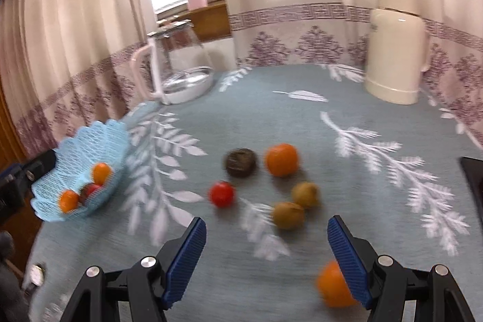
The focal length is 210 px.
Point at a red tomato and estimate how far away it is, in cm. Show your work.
Location: (222, 192)
Edge pixels: (208, 194), (234, 194)
Size in pixels = 234 − 208 = 26 px
True size ≈ 2.7 cm
Distance = focal length × true size / size in pixels = 210 × 2.7 / 26 = 21.8 cm
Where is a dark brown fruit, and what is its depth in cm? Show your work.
Location: (241, 162)
Edge pixels: (224, 163), (256, 163)
Size in pixels = 256 − 224 = 32 px
True size ≈ 3.8 cm
Distance = focal length × true size / size in pixels = 210 × 3.8 / 32 = 24.9 cm
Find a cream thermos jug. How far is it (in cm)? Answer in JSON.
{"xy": [398, 51], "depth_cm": 28.5}
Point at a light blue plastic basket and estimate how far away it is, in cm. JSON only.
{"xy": [99, 143], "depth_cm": 30.3}
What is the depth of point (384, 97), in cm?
35.2
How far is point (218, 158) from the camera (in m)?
0.279
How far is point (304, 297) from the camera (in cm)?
13.7
